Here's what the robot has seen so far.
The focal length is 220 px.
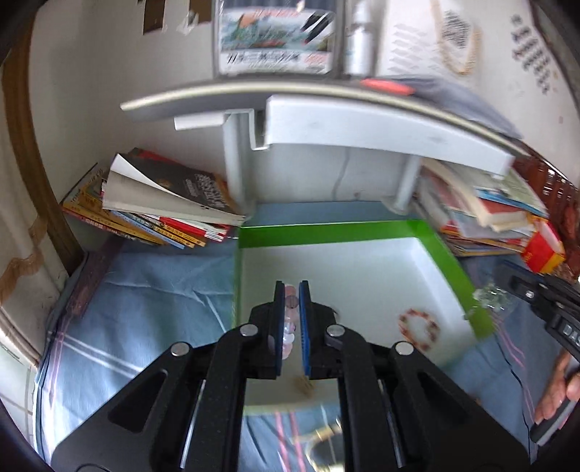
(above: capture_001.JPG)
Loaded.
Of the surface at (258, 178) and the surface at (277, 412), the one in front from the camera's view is the surface at (277, 412).
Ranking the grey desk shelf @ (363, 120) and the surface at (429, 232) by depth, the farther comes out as the surface at (429, 232).
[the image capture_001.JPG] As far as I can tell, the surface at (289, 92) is 0.106 m from the camera.
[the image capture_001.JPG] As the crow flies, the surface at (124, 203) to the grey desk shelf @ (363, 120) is 0.272 m.
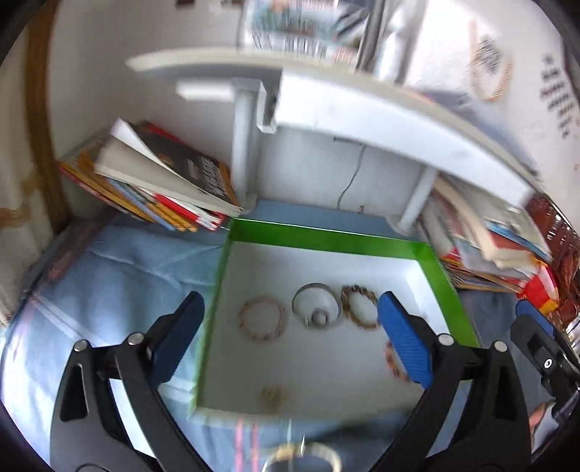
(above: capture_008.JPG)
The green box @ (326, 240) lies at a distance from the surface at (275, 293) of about 0.088 m.
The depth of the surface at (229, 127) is 0.356 m.
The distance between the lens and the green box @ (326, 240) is 0.268 m.
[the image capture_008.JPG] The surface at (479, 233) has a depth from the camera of 0.244 m.
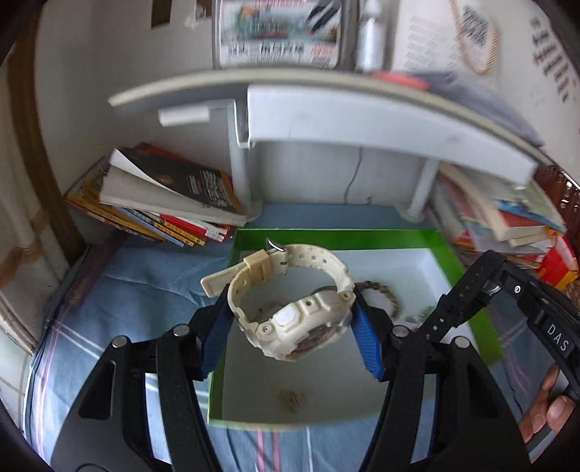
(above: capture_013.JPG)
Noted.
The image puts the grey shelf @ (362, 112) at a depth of 0.094 m.
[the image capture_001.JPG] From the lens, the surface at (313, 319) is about 0.087 m away.
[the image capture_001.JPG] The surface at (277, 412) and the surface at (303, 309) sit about 0.159 m from each other.
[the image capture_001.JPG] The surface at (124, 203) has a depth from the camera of 0.221 m.
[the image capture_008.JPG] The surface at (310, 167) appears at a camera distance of 0.417 m.
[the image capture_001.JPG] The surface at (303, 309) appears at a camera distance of 0.092 m.
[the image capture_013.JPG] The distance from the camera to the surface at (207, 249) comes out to 0.314 m.
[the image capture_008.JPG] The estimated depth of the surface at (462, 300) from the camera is 0.285 m.
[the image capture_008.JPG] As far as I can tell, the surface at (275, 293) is 0.255 m from the camera.
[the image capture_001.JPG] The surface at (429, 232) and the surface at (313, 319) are 0.282 m apart.
